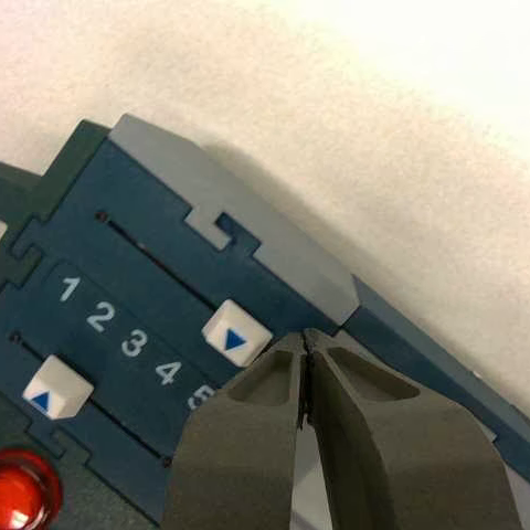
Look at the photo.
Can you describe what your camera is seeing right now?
My gripper's two dark fingers are over a dark blue panel with two white sliders in slots and a row of printed numbers, resting on a pale surface.
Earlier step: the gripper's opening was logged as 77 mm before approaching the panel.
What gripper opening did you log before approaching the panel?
I logged a gripper opening of 77 mm.
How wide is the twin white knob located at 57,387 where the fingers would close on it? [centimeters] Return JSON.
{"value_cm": 1.9}
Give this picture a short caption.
Gripper above a blue slider panel
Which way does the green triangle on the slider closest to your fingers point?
The triangle is blue, not green.
